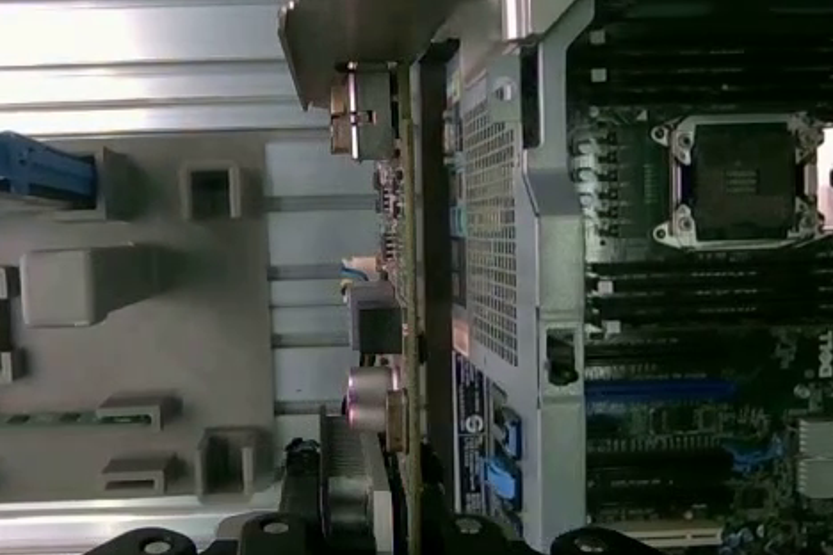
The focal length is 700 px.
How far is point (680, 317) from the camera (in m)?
0.39
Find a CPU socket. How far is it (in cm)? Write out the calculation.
Pixel: (744, 171)
Opposite edges: (670, 183), (816, 181)
Apparent size = sqrt((816 - 670)**2 + (183 - 181)**2) = 146 px
Actual size ~ 8.2 cm
Distance = focal length * actual size / apparent size = 700 * 8.2 / 146 = 39.3 cm
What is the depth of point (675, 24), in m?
0.38
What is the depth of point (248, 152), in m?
0.40
